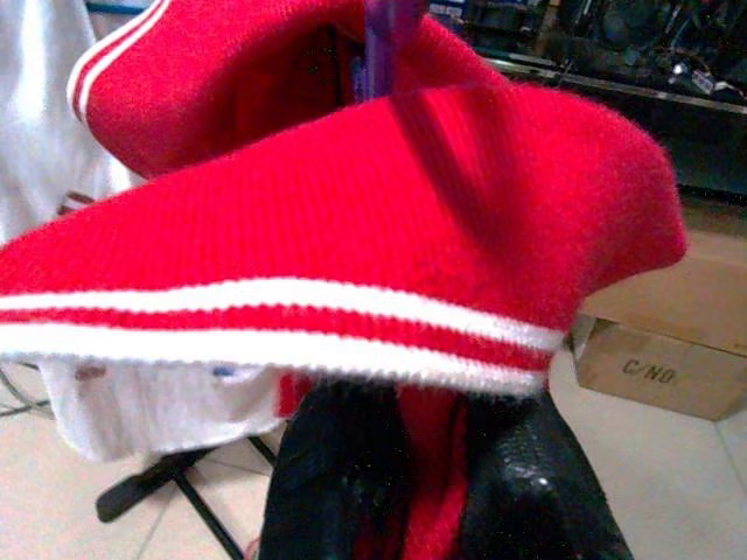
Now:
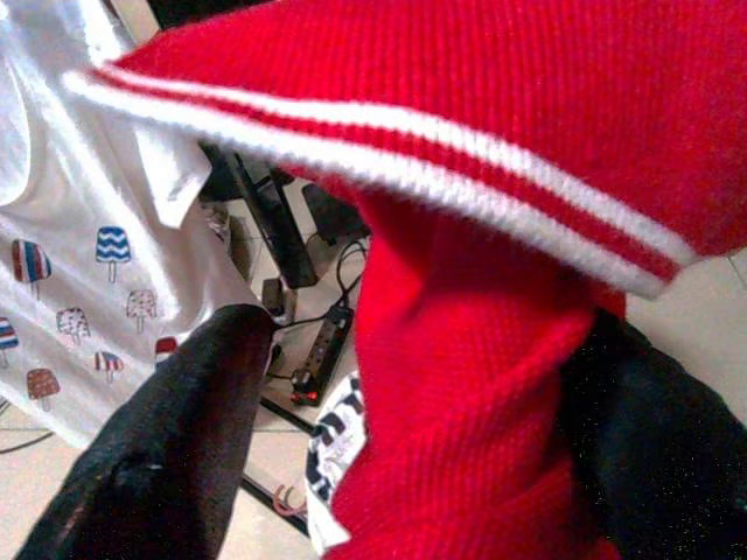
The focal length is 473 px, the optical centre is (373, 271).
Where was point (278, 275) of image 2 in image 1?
hidden
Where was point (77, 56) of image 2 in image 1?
hidden
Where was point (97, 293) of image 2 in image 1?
hidden
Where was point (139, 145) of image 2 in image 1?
hidden
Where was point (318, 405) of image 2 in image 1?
hidden
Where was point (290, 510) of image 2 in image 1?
out of view
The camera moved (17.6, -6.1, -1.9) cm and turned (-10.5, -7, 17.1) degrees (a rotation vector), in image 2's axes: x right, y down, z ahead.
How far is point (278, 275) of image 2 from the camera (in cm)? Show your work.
Same point in image 1: hidden, so can't triangulate
Estimated depth ≈ 95.4 cm
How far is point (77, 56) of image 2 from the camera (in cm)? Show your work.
Same point in image 1: hidden, so can't triangulate
Estimated depth ≈ 39.6 cm
